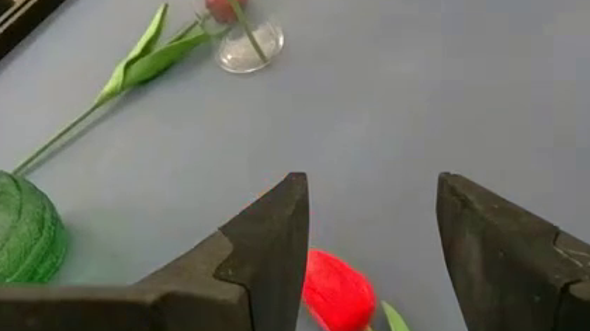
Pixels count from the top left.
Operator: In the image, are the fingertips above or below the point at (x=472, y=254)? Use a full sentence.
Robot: The fingertips appear above the point at (x=472, y=254) in the image.
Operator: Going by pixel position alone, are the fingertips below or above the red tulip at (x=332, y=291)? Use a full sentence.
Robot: In the image, the fingertips are above the red tulip at (x=332, y=291).
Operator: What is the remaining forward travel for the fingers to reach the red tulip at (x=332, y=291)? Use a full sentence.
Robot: Along the tool axis, the red tulip at (x=332, y=291) sits beyond the tool tip by 3.5 inches.
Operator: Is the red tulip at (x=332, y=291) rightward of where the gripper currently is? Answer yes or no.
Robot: no
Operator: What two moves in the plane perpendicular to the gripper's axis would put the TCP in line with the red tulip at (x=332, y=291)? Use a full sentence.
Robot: To center the red tulip at (x=332, y=291) on the tool axis, the gripper moves 0.4 inches to the left and 4.3 inches down.
